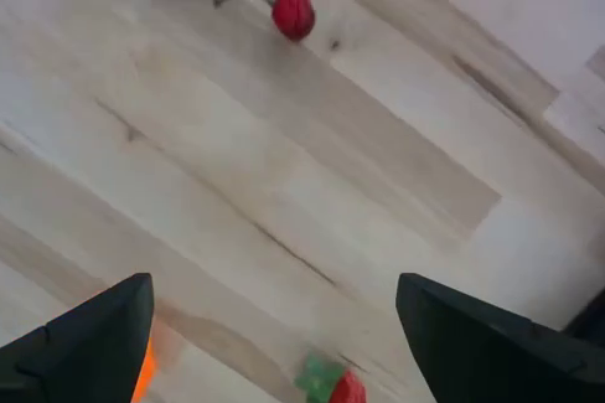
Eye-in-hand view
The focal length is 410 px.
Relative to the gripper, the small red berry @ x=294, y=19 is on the right.
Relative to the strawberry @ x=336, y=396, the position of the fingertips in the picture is higher.
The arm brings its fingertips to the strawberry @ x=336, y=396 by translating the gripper 2 inches to the right, 5 inches down and 3 inches forward.
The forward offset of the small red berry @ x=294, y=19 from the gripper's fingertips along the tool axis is 5 inches.
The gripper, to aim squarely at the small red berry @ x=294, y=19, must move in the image up.
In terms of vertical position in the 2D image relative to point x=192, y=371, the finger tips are further up.
